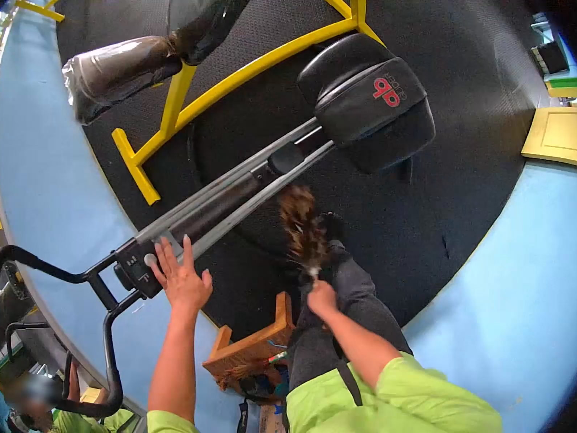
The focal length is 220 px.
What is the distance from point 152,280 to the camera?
1.303 feet

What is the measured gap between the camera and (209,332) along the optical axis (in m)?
0.982

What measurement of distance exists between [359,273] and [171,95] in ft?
2.979

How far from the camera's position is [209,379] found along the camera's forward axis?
30.46 inches

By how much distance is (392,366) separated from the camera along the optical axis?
26.4 centimetres

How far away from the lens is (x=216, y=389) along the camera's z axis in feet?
2.517

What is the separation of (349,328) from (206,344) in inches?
32.19

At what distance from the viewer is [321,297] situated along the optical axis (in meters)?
0.530

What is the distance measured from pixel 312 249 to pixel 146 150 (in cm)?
83.3

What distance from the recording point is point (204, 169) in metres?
1.983

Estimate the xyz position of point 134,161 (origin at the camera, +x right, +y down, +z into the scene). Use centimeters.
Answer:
(-70.1, -25.8, 82.0)

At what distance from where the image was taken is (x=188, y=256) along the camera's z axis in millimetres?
413

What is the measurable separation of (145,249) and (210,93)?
0.665 metres

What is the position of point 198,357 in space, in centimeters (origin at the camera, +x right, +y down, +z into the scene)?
(-40.3, 65.6, 81.2)

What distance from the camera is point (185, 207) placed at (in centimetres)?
54.2

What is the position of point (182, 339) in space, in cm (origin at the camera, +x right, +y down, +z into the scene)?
(-17.6, 20.8, 30.2)
